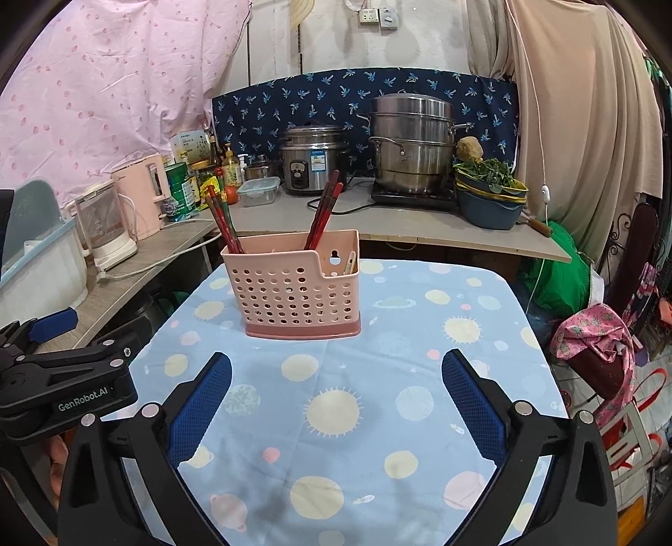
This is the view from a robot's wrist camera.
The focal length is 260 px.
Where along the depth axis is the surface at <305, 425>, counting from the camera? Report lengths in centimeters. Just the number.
27.0

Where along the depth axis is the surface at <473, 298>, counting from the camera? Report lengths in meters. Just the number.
0.449

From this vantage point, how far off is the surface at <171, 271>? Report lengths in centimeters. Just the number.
74.4

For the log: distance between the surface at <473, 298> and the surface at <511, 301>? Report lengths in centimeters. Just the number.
8.9

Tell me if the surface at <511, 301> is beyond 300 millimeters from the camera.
yes

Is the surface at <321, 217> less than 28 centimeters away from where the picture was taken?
no

